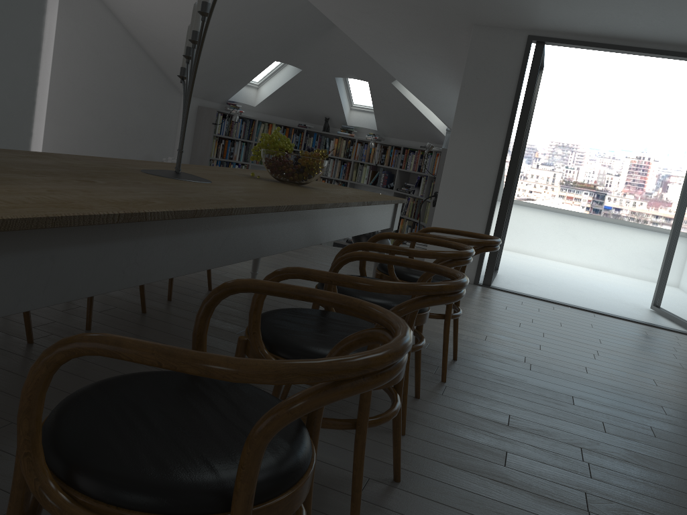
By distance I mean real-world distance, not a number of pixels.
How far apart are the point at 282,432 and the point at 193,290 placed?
2791 millimetres

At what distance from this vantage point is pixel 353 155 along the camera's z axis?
34.7 feet

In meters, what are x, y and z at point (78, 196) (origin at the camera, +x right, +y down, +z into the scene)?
(-0.58, -0.09, 1.31)

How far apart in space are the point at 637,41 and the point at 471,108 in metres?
1.52

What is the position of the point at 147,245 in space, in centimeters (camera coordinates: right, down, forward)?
(-45, 1, 138)

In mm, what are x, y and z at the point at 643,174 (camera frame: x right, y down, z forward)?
(10031, -2200, 19914)

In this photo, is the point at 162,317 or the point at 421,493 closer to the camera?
the point at 421,493

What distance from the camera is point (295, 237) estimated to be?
224 centimetres

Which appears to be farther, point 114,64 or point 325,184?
point 114,64

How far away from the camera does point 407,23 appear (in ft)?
19.6

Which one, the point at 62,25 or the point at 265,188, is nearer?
the point at 265,188

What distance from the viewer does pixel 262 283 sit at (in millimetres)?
1260

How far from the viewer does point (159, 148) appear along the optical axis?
9023 mm

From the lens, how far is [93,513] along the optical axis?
83 centimetres

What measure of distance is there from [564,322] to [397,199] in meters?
2.17

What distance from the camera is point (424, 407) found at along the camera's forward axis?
2565 millimetres

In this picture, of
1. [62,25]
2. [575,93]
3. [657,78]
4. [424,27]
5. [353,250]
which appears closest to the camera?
[353,250]

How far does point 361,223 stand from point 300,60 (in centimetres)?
685

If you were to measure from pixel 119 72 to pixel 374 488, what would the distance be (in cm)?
738

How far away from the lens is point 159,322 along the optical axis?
301 centimetres

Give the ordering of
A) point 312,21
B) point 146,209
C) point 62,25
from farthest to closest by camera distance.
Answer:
1. point 312,21
2. point 62,25
3. point 146,209

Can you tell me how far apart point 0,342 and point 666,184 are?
20.9 meters

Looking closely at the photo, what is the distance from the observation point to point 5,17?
6977 millimetres
